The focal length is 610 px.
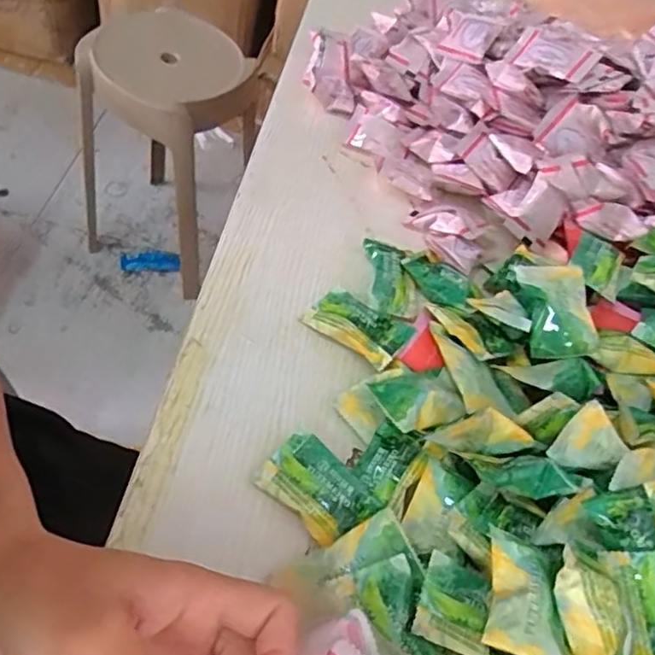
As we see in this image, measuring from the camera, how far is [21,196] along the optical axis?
144.7 cm

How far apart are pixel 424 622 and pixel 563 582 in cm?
6.7

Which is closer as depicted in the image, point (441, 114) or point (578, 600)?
point (578, 600)

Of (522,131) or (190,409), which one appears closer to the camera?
(190,409)

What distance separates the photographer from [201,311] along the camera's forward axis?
395 mm

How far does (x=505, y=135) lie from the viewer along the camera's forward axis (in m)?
0.492

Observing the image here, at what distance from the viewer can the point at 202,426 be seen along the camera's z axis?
1.135 feet

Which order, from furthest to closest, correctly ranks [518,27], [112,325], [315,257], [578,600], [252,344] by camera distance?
1. [112,325]
2. [518,27]
3. [315,257]
4. [252,344]
5. [578,600]

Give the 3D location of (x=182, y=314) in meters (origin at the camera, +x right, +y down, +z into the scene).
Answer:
(-0.310, -0.027, 1.292)

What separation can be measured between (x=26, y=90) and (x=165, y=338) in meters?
0.919

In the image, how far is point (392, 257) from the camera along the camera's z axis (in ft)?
1.392

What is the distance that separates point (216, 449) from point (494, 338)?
18.3cm

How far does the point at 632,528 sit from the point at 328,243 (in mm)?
269

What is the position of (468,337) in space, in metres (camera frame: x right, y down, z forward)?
(0.089, 0.006, 0.381)

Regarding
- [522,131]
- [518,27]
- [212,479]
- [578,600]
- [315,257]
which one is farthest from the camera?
[518,27]

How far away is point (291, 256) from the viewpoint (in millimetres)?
437

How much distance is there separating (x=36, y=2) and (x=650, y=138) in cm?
171.3

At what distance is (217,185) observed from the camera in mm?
1558

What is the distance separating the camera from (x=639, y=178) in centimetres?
42.4

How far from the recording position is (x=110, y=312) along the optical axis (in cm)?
130.0

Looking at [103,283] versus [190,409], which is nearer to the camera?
[190,409]

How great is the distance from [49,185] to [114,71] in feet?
1.651

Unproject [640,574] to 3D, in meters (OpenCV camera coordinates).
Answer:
(0.143, 0.113, 0.276)
